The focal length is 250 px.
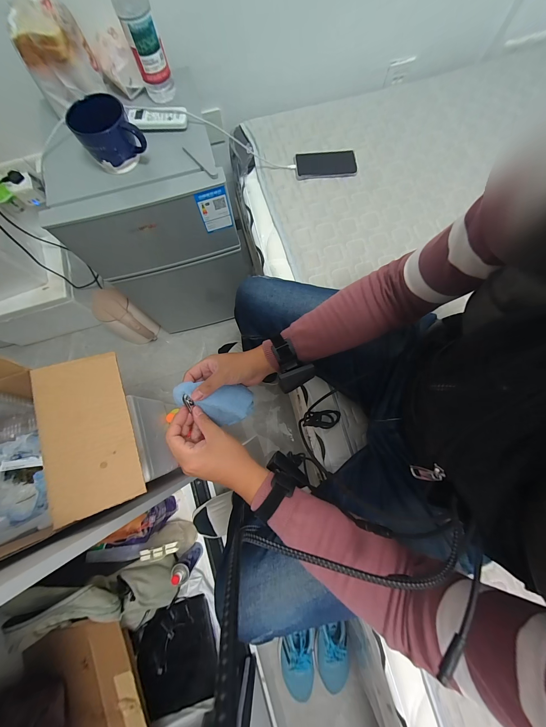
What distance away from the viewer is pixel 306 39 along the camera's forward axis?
65.4 cm

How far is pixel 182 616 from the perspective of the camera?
765 mm

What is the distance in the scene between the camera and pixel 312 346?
44.0cm

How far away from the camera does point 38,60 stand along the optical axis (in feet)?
1.585

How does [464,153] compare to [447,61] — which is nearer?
[464,153]

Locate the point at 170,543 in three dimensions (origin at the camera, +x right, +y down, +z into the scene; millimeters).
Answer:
(-268, 470, 666)

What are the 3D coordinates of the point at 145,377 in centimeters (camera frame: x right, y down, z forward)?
(-53.5, 5.8, 107.1)

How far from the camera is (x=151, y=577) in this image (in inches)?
25.51

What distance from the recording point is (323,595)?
1.166 feet

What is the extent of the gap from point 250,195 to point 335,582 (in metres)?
0.830

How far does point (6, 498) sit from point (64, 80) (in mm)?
843

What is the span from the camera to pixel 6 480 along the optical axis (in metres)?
0.514

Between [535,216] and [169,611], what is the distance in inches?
62.77

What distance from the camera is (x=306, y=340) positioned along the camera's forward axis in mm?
436

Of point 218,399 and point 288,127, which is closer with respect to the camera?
point 218,399

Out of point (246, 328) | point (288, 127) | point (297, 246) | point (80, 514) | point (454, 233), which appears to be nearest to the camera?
point (454, 233)

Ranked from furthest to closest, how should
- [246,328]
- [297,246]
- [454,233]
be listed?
[297,246] > [246,328] > [454,233]

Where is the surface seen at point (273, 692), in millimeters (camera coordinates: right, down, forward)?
(2, 1026, 793)

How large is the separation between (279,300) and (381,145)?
625mm

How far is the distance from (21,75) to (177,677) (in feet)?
5.370

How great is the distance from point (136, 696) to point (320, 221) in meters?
1.210

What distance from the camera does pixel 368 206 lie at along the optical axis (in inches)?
26.80
